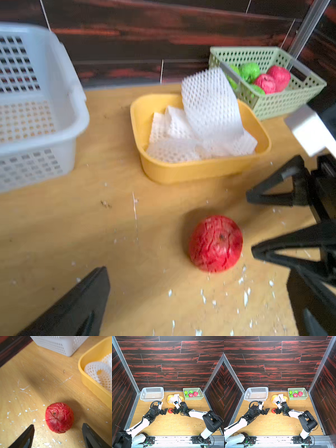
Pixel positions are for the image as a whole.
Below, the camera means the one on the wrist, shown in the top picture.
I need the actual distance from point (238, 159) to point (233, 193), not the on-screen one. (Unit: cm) 6.7 centimeters
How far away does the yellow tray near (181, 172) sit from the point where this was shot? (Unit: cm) 29.9 centimeters
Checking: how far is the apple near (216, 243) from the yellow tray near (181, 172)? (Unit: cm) 11.8 centimeters
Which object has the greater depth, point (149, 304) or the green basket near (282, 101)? the green basket near (282, 101)
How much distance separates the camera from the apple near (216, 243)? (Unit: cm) 21.9 centimeters
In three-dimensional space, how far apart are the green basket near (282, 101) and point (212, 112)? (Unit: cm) 26.9 centimeters
